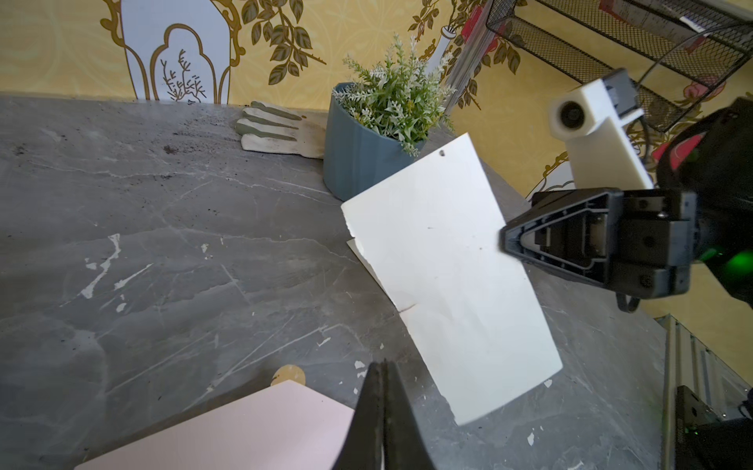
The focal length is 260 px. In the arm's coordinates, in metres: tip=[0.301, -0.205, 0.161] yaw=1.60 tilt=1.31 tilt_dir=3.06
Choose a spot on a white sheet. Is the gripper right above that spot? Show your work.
White sheet: pixel (424, 222)
Going straight down, the gripper lands at: (300, 452)
Offset right in the picture: about 0.035 m
Offset up in the picture: about 0.096 m
Picture right, in the arm's axes = (cos(yaw), sin(yaw)) = (cos(1.60), sin(1.60)) = (-0.029, 1.000)
Picture up, in the arm's axes = (-sin(yaw), cos(yaw)) = (-1.000, -0.029)
Move = offset right * picture right + offset up * picture up = 0.035 * (-0.029, 1.000) + 0.096 * (-1.000, -0.029) = (-0.097, 0.032) m
Goal = tip + move = (0.301, -0.205) + (-0.097, 0.032) = (0.204, -0.173) m
Distance to move = sqrt((-0.097)^2 + 0.032^2) = 0.102 m
Lined up (within 0.02 m)? 0.102 >= 0.02, so no
